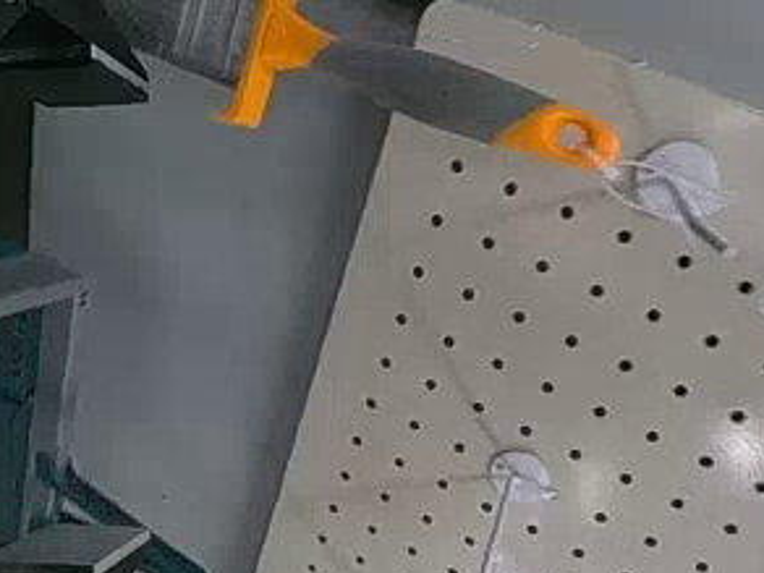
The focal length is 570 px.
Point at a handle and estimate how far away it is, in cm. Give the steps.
Position in the image: (459, 98)
Endpoints: (457, 131), (478, 72)
Span in the image = √((478 - 457)² + (131 - 72)²) = 63 px
Actual span ≈ 1.7 cm
Depth = focal length · actual span / span in the image = 570 · 1.7 / 63 = 15.4 cm
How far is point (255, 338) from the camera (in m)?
0.376
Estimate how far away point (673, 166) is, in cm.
24.3
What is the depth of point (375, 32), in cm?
27.2
